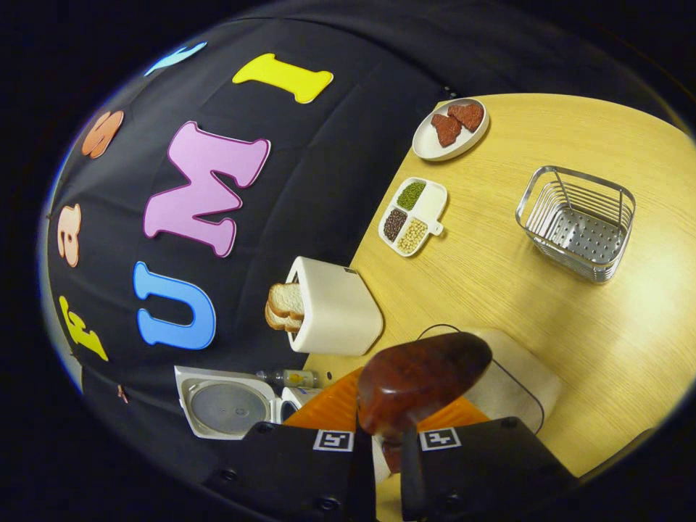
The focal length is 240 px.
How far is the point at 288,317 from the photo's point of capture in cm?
39.1

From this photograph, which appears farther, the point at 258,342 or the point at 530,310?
the point at 258,342

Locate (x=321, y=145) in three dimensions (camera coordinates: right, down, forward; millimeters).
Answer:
(-84, -360, 570)

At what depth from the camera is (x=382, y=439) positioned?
0.225ft

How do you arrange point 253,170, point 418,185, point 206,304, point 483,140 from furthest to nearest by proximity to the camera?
point 206,304
point 253,170
point 418,185
point 483,140

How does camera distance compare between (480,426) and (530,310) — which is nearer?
(480,426)

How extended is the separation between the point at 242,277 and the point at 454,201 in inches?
22.74

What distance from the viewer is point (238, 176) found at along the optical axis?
53.1 centimetres

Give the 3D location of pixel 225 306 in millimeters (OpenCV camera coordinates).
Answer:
(-378, 150, 627)

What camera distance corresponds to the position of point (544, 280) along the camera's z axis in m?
0.195

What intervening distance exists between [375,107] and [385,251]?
51.5 cm

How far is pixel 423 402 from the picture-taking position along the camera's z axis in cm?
6.6

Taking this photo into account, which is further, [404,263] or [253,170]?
[253,170]

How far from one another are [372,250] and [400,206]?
0.137m

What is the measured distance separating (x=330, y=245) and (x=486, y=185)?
1.545 feet

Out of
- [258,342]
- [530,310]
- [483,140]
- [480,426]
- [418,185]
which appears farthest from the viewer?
[258,342]

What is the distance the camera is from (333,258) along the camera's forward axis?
2.287ft

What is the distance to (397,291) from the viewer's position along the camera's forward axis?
0.430 m

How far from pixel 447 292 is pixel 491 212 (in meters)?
0.153

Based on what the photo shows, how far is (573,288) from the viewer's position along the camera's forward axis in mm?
158

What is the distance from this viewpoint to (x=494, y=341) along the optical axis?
0.670 ft

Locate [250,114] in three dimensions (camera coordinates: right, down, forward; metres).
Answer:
(-0.287, -0.449, 0.472)

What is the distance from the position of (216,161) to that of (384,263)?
1.746 feet
